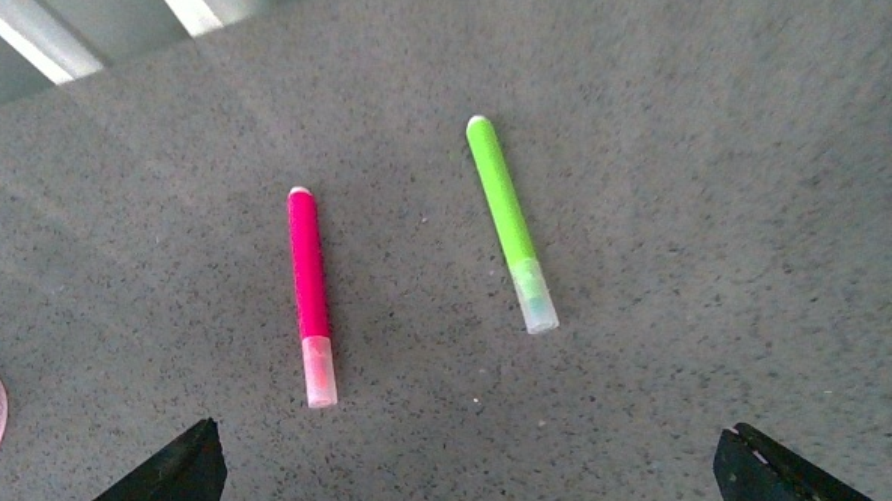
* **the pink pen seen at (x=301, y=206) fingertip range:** 0.275 m
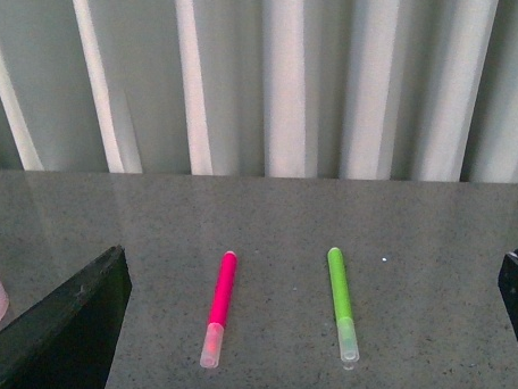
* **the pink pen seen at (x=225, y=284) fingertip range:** 0.369 m
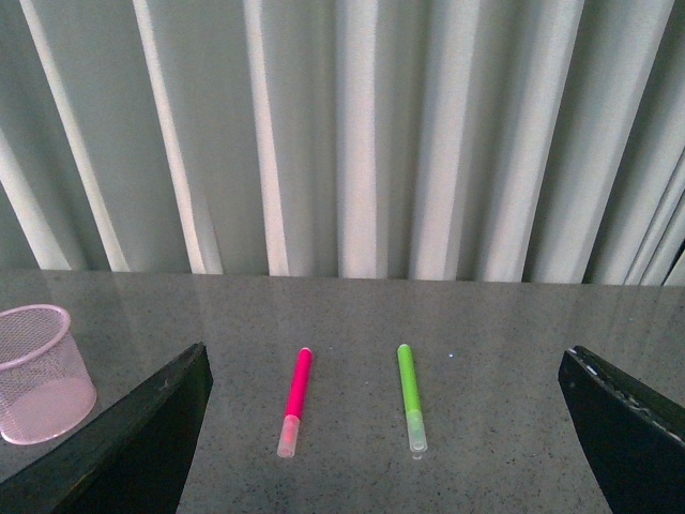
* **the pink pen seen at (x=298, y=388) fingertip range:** 0.359 m
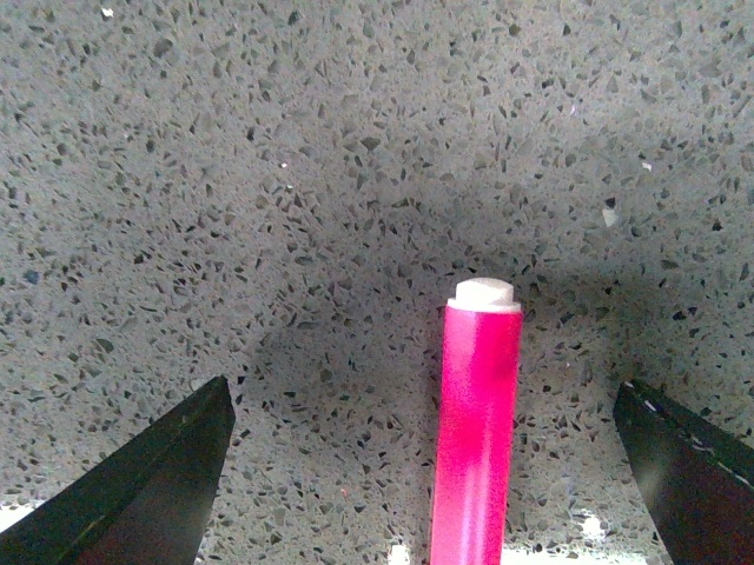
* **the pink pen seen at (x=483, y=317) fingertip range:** 0.023 m
